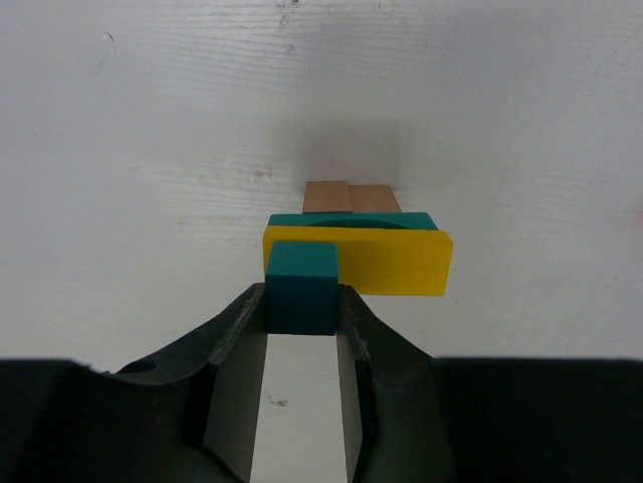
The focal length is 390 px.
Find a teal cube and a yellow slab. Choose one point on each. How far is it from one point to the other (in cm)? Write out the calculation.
Teal cube: at (302, 274), depth ≈ 13.1 cm
Yellow slab: at (383, 262), depth ≈ 15.6 cm
Difference across the image ≈ 3.1 cm
Depth difference = 15.6 − 13.1 = 2.5 cm
Distance = √(difference across the image² + depth difference²) = √(3.1² + 2.5²) = 4.0 cm
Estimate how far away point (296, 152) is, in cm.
22.3
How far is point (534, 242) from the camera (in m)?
0.25
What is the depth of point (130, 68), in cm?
20.4
